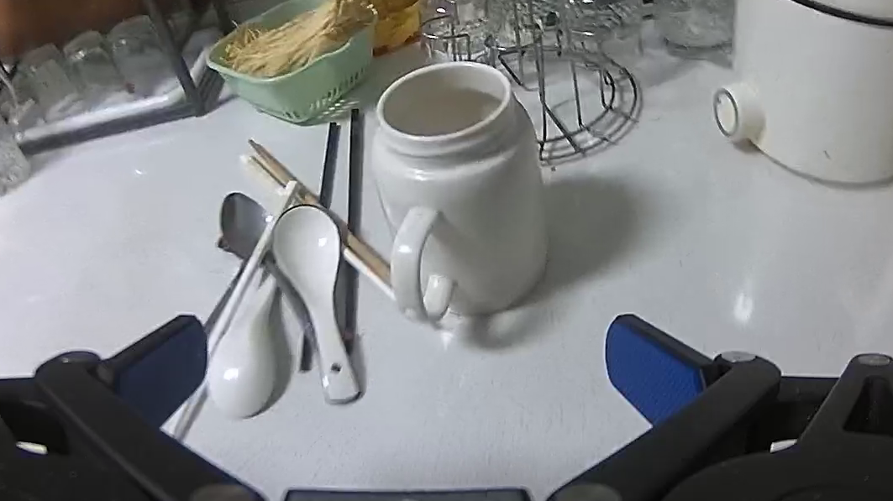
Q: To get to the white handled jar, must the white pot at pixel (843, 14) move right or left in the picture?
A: Left.
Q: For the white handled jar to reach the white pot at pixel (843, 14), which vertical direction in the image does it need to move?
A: Up.
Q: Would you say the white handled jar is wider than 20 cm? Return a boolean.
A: False
